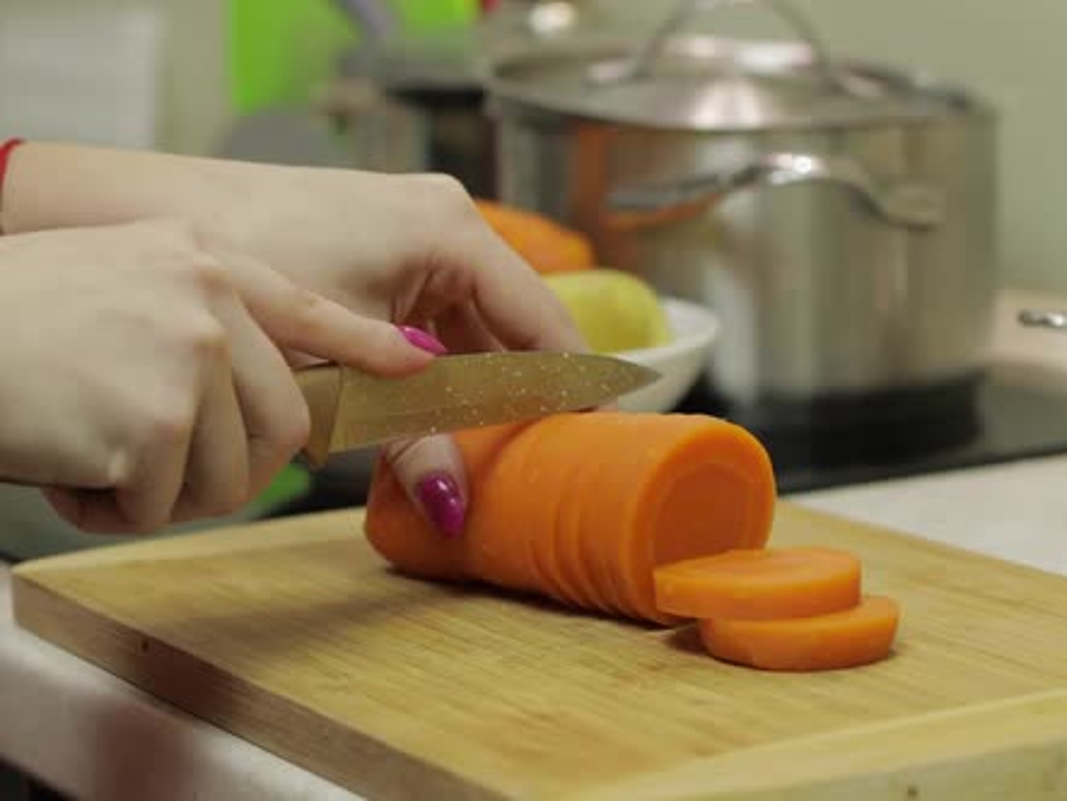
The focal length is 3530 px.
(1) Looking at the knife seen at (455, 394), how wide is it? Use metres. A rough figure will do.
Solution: The knife seen at (455, 394): about 0.02 m.
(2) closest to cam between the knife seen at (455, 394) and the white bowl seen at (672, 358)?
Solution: The closer one is the knife.
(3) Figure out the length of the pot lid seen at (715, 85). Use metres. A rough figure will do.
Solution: It's about 0.20 m long.
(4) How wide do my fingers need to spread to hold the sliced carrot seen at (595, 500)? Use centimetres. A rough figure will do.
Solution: 6 cm wide.
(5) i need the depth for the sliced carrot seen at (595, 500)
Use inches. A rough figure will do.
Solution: About 41 in from the camera.
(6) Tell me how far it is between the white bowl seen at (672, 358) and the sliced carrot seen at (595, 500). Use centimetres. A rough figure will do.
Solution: Estimated: 21 cm.
